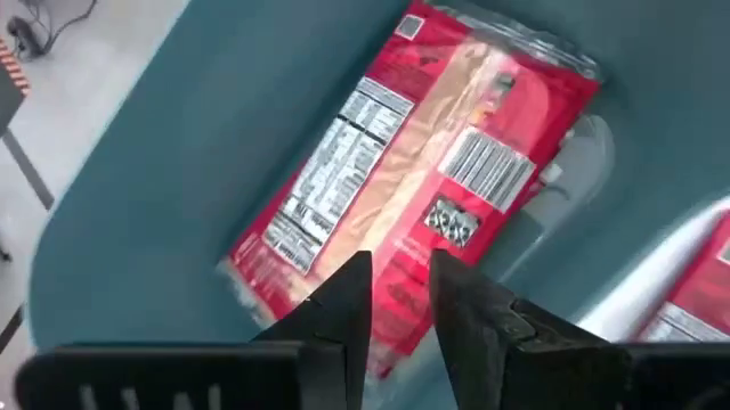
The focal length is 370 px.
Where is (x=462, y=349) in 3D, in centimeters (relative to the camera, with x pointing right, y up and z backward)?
(2.0, -3.0, -7.9)

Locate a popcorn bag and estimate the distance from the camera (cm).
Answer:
[422, 187], 19.4 cm

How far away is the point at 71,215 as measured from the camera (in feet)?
0.523

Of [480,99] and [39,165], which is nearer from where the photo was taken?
[480,99]

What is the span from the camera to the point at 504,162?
18.2cm

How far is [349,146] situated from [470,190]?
0.234 ft

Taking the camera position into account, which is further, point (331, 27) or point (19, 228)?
point (19, 228)

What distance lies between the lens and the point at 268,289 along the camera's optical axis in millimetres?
220

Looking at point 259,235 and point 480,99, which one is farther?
point 259,235

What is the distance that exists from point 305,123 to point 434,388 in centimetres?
16.9

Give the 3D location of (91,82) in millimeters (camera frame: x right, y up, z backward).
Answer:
(-1228, 563, -1625)

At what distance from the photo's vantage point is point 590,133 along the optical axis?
0.194 m

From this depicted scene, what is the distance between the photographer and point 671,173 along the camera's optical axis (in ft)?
0.594

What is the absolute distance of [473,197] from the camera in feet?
0.609

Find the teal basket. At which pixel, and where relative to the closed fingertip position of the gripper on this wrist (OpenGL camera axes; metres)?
(171, 171), offset (-0.107, 0.038, -0.072)

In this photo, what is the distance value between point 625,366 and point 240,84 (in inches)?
7.21

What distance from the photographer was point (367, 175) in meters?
0.205

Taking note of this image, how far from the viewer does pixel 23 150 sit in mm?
1756

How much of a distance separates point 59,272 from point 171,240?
0.051 metres
